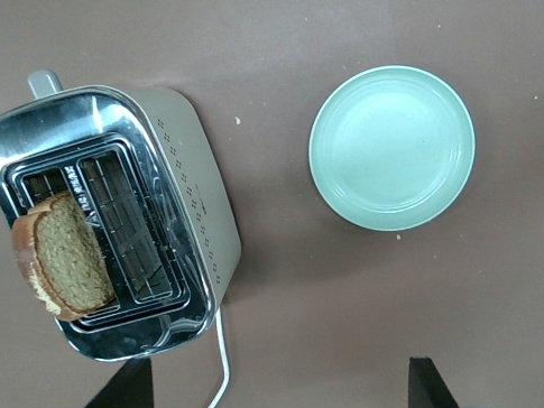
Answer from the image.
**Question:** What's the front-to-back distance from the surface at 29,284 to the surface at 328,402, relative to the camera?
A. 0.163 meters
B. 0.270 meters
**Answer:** B

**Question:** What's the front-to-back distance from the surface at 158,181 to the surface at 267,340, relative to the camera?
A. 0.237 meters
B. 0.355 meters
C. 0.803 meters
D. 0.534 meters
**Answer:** A

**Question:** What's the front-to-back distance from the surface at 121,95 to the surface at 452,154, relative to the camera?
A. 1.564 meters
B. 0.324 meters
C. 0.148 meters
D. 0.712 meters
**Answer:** C

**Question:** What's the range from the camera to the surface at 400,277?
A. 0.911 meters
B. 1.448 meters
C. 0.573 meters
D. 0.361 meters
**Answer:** C

